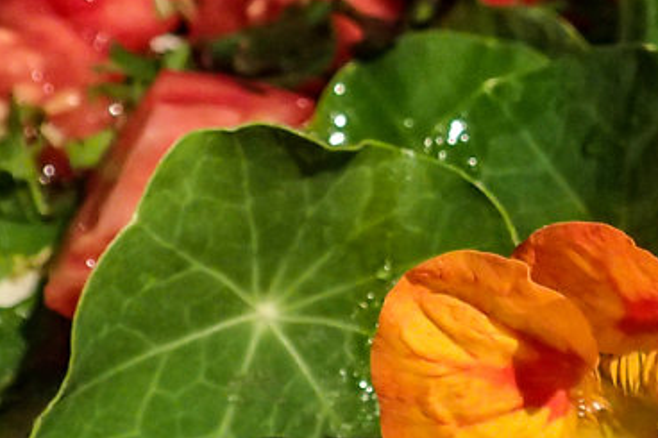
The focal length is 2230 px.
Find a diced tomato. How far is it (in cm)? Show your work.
Location: (145, 156)
Endpoints: (45, 285), (240, 81)
Size in pixels = √((240 − 45)² + (285 − 81)²) = 282 px
Physical size ≈ 2.7 cm
Distance = focal length × physical size / size in pixels = 2230 × 2.7 / 282 = 21.4 cm
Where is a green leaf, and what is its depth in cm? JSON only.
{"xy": [247, 345], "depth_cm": 19.1}
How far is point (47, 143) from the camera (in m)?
0.23
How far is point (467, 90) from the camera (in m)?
0.21
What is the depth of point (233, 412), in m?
0.19
